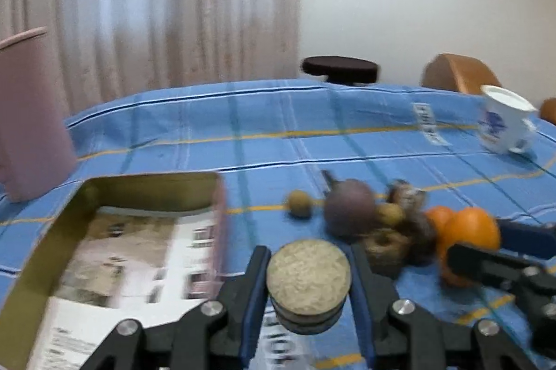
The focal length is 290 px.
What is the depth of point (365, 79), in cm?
200.8
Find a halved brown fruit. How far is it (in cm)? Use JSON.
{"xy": [309, 281], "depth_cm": 10.1}
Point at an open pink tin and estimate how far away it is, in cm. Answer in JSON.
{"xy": [129, 264], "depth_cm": 19.4}
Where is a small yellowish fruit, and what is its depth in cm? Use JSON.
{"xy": [300, 202], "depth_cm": 25.4}
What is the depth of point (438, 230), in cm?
21.5
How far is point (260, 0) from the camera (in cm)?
173.9
